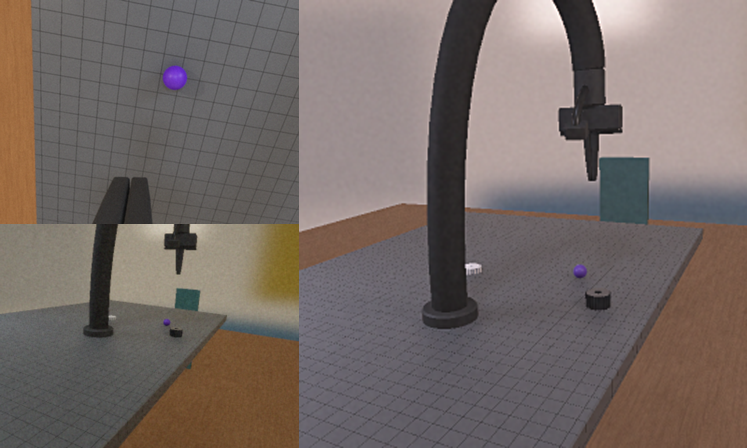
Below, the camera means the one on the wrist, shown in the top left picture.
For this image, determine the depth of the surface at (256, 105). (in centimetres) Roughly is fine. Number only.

28

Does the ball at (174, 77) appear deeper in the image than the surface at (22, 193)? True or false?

False

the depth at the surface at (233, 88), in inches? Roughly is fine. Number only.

11

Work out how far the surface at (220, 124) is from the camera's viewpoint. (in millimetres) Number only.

291

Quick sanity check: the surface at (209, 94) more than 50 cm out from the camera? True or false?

False

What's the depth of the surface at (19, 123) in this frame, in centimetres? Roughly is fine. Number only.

139

